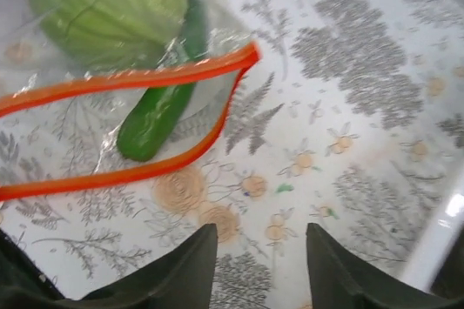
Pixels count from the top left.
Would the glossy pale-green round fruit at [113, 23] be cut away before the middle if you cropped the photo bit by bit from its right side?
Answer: no
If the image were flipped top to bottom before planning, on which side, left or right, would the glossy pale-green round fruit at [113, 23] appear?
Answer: left
